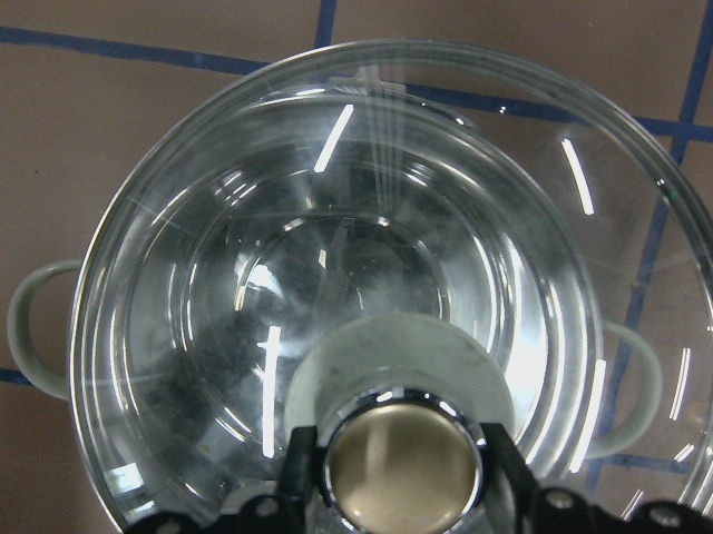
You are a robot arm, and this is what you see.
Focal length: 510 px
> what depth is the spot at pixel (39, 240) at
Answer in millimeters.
Roughly 359 mm.
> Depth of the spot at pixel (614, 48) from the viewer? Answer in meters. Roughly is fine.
It's about 0.33 m away.
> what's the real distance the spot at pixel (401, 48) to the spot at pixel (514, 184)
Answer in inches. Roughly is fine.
About 3 in apart.
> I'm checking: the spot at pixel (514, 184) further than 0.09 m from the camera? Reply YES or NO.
YES
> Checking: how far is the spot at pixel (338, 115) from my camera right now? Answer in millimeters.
It's roughly 212 mm from the lens.
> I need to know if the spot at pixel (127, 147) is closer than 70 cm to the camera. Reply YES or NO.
YES
